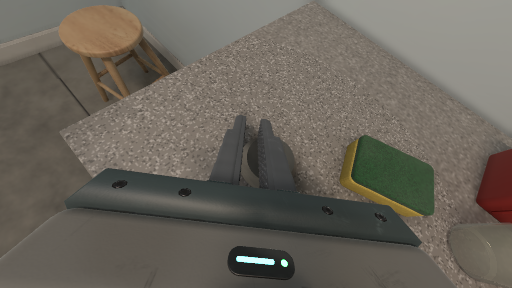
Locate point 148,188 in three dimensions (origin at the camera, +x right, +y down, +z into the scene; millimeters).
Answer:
(-41, 17, 69)

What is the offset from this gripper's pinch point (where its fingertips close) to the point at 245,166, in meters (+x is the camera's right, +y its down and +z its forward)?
(-0.007, 0.045, -0.003)

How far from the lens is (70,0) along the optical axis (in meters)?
1.10

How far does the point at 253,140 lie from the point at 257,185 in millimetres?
54

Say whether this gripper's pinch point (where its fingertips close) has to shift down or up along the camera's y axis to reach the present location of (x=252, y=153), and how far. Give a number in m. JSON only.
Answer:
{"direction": "down", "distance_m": 0.030}

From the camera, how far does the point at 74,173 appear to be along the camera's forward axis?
900 mm

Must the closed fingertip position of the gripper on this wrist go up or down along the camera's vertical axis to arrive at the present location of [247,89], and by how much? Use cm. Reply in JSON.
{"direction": "up", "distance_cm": 6.1}

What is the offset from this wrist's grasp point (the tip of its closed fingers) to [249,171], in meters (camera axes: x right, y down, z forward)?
(-0.003, 0.050, -0.007)

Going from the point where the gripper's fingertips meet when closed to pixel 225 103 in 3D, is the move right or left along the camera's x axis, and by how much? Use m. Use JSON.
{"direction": "left", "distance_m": 0.038}

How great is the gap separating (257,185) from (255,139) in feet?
0.18

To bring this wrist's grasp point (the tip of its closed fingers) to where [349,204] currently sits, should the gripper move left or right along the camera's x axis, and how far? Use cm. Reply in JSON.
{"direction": "right", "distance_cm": 4.7}

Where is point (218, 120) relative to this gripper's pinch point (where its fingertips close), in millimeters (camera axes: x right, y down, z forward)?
(-45, -11, 29)

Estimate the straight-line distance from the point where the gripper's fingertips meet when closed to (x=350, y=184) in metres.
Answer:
0.13

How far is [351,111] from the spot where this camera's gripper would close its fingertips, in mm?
171

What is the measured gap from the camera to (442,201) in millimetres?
238

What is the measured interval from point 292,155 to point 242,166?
0.06m

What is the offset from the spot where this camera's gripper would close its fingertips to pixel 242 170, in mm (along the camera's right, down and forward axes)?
(-11, 50, 2)

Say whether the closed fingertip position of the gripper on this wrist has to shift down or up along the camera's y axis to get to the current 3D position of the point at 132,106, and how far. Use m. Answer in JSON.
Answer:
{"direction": "up", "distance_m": 0.028}

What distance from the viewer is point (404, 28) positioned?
0.32 m

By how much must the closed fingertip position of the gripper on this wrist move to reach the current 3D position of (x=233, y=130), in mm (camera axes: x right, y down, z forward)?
(-15, 8, -49)
